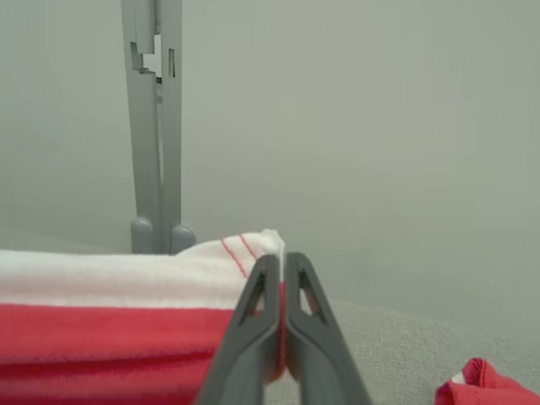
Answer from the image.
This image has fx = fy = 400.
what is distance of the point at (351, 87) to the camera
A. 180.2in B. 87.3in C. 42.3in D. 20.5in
D
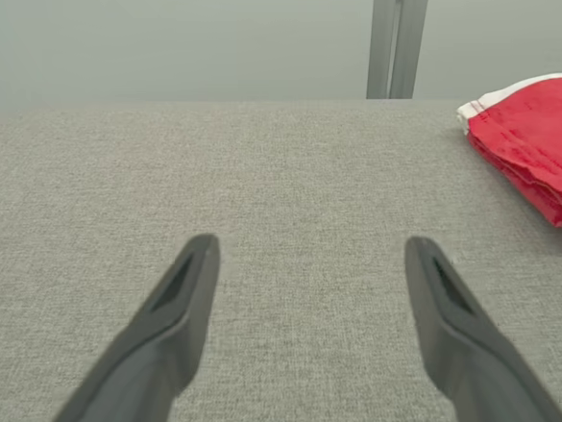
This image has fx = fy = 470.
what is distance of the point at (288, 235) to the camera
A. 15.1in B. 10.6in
B
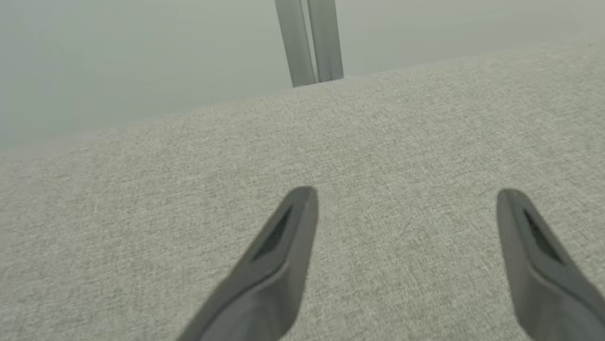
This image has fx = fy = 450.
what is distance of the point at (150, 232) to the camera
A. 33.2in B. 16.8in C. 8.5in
C
